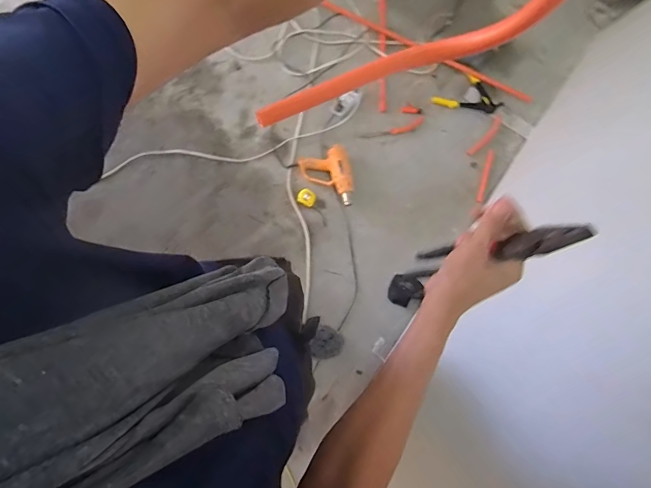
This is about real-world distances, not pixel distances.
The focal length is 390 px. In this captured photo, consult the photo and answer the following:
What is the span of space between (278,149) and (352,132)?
319 mm

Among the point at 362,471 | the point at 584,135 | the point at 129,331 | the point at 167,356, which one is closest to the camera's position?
the point at 129,331

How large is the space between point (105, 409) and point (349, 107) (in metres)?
1.627

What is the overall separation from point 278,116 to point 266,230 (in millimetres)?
1175

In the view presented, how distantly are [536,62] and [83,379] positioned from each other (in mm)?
1977

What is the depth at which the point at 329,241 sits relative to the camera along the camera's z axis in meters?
1.603

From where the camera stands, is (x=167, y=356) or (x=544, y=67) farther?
(x=544, y=67)

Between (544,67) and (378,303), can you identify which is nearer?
(378,303)

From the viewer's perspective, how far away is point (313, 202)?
160.9 cm

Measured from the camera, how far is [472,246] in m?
0.419

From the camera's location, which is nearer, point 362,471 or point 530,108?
point 362,471

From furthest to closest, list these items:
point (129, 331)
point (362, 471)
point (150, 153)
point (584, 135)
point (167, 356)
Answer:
point (150, 153), point (584, 135), point (362, 471), point (167, 356), point (129, 331)

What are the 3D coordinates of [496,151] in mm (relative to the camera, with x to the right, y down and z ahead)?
(724, -395, 1672)

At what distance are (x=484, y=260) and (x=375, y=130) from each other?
1348 millimetres

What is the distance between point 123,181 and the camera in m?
1.630

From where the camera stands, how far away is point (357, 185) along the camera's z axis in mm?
1632

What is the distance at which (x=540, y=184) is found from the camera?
148.2 centimetres

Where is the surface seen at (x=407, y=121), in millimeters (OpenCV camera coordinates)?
(347, -519, 1669)

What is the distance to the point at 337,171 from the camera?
158.6 cm

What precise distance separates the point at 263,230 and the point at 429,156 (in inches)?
29.06

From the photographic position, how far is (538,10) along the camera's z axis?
34.5cm

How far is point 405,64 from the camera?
17.51 inches

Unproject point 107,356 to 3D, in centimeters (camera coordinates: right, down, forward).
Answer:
(-10.8, 5.6, 19.5)
